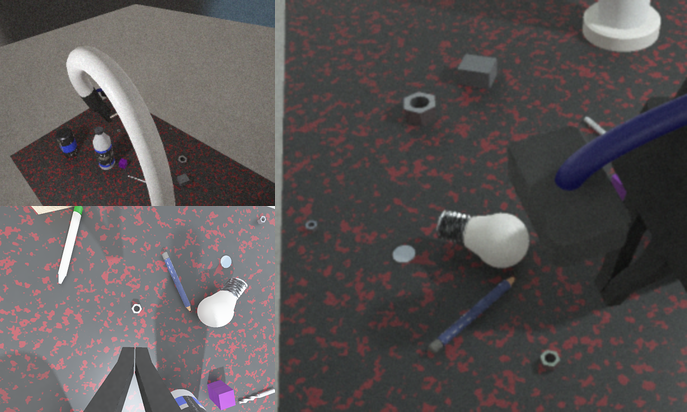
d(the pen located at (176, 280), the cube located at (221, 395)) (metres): 0.183
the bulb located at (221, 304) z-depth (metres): 0.173
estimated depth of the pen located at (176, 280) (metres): 0.196
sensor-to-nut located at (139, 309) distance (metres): 0.192
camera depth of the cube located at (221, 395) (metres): 0.200
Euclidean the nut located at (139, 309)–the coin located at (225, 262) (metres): 0.159
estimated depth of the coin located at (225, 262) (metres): 0.213
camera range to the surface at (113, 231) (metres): 0.185
